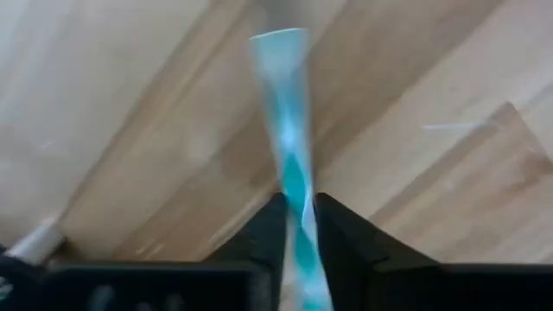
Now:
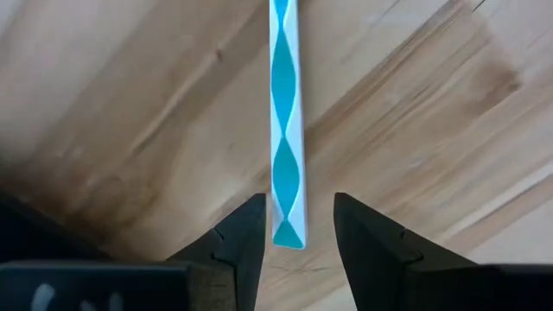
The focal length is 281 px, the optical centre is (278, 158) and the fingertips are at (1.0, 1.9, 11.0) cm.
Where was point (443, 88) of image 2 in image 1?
[491, 176]
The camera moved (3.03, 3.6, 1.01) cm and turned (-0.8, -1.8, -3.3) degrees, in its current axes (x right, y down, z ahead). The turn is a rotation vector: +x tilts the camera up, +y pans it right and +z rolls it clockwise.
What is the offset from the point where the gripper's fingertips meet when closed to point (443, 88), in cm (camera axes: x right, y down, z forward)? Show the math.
In image 1: (491, 176)
Lens distortion: small
Without the rotation = (491, 176) rotated by (0.8, 1.8, 3.3) degrees = (504, 185)
Parallax in y = 185 − 88 = 97 px
Pixels from centre = 185 − 158 = 27 px
Depth = (focal length × move down − pixels from centre × move ahead) / parallax = (281 × 3.6 − 27 × 1.01) / 97 = (1011.6 − 27.27) / 97 = 984.33 / 97 = 10.1 cm
Right of the camera = (x − centre x) × depth / focal length = (443 − 278) × 10.1 / 281 = 5.9 cm
Down from the camera = (y − centre y) × depth / focal length = (88 − 158) × 10.1 / 281 = -2.5 cm
Offset = (right, down, depth) − fingertips = (5.9, -2.5, 10.1) − (1.0, 1.9, 11.0) = (4.9, -4.4, -0.9) cm
Between the fingers? no
